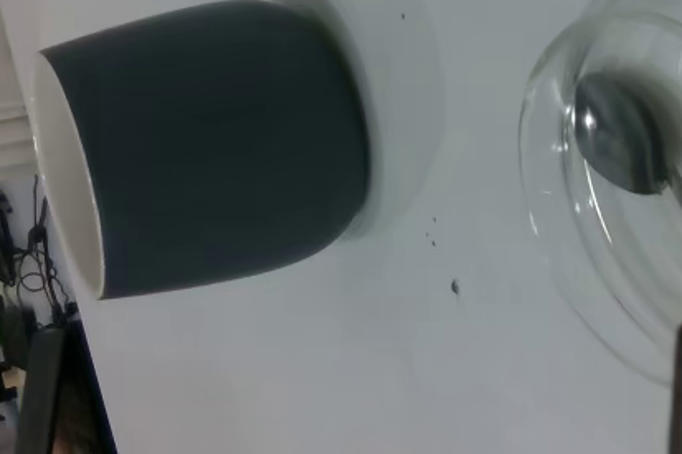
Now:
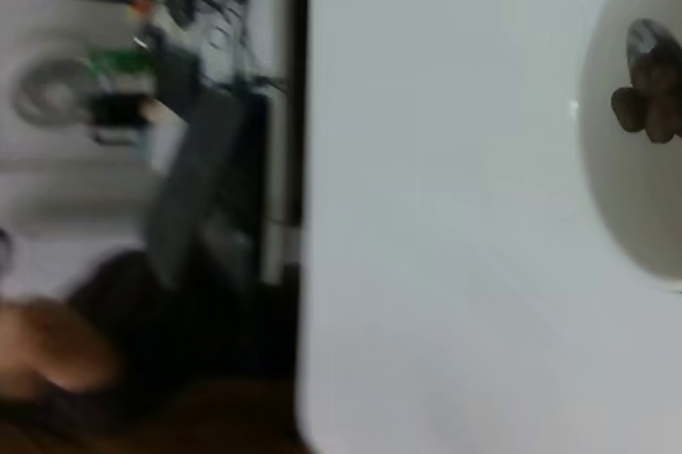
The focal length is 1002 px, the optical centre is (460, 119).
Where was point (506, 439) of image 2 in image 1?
out of view
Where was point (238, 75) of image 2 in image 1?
[56, 309]
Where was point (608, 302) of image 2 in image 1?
[251, 367]
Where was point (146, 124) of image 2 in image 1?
[12, 394]
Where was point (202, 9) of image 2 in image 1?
[18, 260]
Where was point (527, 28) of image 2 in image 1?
hidden
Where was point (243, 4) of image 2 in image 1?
[43, 240]
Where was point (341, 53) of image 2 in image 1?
hidden
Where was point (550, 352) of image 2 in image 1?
[240, 431]
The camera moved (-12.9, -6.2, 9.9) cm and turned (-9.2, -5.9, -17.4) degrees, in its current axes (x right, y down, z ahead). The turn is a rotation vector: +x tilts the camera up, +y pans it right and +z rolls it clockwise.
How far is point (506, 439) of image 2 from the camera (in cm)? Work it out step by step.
Same point in image 1: out of view, so can't triangulate
Depth ≈ 49.3 cm
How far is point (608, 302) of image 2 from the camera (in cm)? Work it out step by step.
Same point in image 1: (251, 367)
Lens distortion: small
With the camera's turn undone = (251, 367) rotated by (9.2, 5.9, 17.4) degrees = (321, 146)
Parallax in x = 321 − 608 = -287 px
Pixels from centre = 321 − 460 = -139 px
Depth = (focal length × move right − pixels from centre × move ahead) / parallax = (1002 × (-12.9) − (-139) × 9.9) / (-287) = (-12925.8 − (-1376.1)) / (-287) = -11549.7 / (-287) = 40.2 cm
